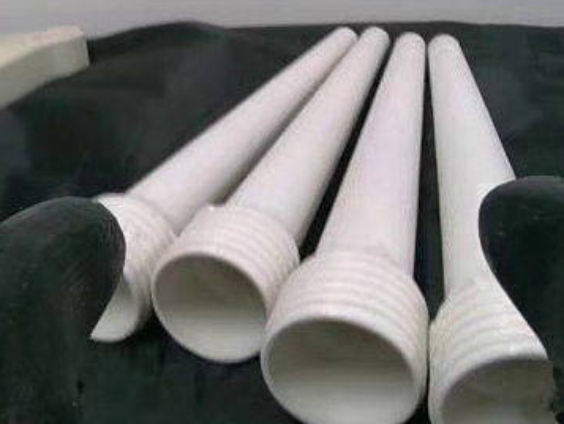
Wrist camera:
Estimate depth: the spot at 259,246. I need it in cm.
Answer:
~22.0 centimetres
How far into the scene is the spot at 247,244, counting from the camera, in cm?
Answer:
~21.9 centimetres
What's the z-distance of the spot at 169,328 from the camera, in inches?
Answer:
~8.9 inches
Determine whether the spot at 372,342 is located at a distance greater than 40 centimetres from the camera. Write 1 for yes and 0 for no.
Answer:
0
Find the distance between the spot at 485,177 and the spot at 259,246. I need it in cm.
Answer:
~10.5 centimetres
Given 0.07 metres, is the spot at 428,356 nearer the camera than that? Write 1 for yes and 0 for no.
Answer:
0
